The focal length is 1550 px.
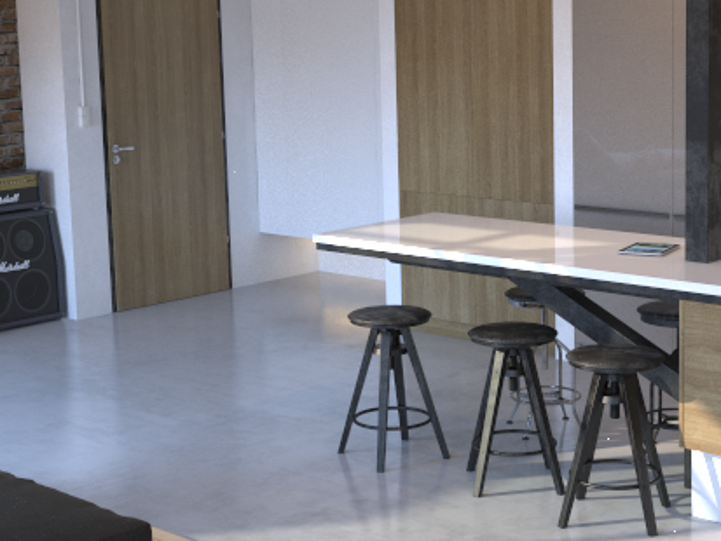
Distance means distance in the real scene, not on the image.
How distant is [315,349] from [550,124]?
1.83 meters

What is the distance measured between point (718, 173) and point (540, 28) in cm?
236

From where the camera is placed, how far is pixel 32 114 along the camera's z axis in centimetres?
966

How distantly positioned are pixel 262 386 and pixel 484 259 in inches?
80.5

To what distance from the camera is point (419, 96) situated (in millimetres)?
8705

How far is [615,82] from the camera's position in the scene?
25.5 feet

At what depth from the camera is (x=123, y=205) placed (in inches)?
385

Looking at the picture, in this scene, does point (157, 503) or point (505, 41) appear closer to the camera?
point (157, 503)

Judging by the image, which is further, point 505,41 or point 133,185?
point 133,185

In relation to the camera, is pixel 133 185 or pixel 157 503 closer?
pixel 157 503

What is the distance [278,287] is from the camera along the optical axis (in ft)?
34.6

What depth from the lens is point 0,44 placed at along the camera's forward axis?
31.4ft

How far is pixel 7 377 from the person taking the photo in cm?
821

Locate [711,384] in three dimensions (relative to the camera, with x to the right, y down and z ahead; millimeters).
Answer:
(1253, 408, 5573)

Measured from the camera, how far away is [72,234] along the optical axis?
954 cm

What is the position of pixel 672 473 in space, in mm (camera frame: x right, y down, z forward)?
(1265, 823, 6322)

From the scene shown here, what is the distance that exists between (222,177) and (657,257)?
4.79 meters

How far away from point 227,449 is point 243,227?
12.8 feet

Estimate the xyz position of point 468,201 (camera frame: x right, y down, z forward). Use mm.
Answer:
(597, -383, 8573)

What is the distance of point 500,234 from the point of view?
6741mm

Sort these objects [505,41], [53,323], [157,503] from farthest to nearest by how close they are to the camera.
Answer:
[53,323]
[505,41]
[157,503]

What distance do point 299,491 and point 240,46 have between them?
4.81 meters

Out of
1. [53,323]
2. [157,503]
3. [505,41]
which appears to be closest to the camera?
[157,503]
